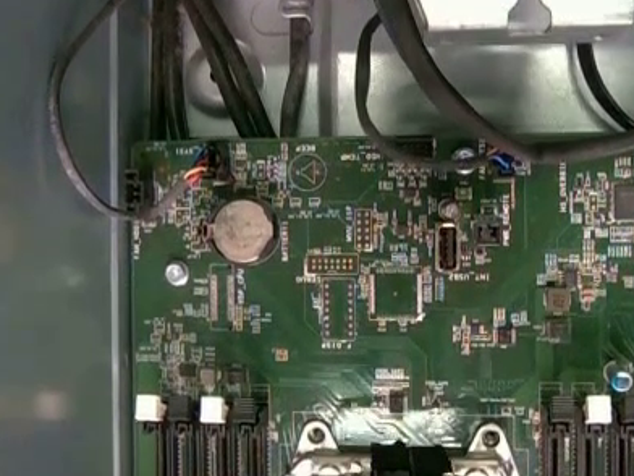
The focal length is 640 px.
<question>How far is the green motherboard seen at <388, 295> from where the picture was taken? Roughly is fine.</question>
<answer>Approximately 0.21 m</answer>
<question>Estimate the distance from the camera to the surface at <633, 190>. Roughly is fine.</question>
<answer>Approximately 0.19 m</answer>
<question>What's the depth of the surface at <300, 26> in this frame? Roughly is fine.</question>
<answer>Approximately 0.22 m</answer>
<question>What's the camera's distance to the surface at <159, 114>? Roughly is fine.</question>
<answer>Approximately 0.23 m</answer>
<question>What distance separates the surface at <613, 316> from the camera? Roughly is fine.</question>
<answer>Approximately 0.19 m</answer>
